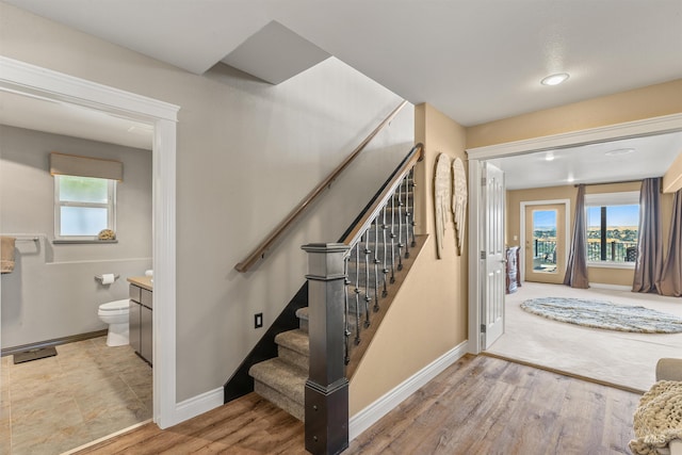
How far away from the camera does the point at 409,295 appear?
2.44m

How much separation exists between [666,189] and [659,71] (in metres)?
5.63

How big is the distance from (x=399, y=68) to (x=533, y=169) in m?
4.78

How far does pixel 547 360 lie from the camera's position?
10.2 ft

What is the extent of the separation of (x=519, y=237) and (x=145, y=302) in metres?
8.34

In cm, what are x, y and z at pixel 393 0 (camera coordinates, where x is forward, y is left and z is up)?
(150, -25, 106)

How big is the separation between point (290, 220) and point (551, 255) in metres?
7.80

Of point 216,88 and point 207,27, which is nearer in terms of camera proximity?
point 207,27

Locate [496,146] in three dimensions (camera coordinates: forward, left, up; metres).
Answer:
(3.12, -1.50, 0.78)

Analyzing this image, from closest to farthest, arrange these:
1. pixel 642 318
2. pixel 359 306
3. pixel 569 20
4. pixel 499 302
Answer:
1. pixel 569 20
2. pixel 359 306
3. pixel 499 302
4. pixel 642 318

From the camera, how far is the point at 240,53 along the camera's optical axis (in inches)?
87.0

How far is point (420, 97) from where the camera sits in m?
2.65

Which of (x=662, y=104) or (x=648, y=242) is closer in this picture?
(x=662, y=104)

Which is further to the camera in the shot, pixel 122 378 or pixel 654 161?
pixel 654 161

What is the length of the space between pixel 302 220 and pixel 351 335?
120 centimetres

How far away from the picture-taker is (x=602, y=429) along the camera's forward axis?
6.60 ft

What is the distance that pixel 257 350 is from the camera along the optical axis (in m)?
2.50

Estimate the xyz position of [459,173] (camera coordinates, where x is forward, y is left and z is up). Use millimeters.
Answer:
(3133, -1155, 528)

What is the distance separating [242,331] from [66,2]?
2.12m

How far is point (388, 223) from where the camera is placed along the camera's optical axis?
3701 millimetres

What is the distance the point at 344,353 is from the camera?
192 cm

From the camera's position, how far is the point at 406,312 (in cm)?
241

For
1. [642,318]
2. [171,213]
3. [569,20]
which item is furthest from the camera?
[642,318]
